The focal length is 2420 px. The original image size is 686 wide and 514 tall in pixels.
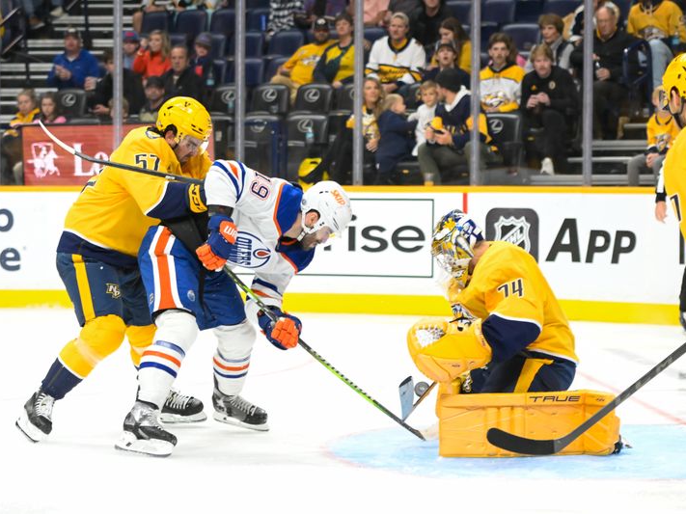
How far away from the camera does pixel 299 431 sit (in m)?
8.86

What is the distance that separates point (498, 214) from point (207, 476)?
9.14m

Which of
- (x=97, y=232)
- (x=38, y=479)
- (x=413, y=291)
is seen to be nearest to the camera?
(x=38, y=479)

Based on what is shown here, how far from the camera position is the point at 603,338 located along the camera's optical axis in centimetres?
1421

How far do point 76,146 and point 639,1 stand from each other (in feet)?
14.3

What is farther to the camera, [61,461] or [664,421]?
[664,421]

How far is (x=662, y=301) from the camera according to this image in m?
15.4

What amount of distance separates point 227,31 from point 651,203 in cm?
379

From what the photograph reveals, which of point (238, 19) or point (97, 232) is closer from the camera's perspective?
point (97, 232)

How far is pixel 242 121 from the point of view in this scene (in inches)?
692

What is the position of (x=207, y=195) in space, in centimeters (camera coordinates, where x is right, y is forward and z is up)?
(-45, 799, 20)

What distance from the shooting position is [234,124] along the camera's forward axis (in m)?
17.6

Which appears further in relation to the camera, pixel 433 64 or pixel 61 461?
pixel 433 64

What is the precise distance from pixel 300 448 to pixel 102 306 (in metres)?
0.90

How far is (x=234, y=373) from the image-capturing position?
8.86 meters

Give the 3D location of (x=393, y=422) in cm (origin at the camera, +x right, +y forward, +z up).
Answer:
(19, 909, -62)

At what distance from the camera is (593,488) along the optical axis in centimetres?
696

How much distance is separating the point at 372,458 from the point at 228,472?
0.56 meters

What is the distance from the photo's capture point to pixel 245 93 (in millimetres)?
17612

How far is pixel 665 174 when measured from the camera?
21.0 ft

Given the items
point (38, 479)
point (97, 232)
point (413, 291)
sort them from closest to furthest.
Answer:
1. point (38, 479)
2. point (97, 232)
3. point (413, 291)

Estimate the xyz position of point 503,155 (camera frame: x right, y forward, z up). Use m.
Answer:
(1.10, 16.65, 0.70)

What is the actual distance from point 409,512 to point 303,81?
1121cm
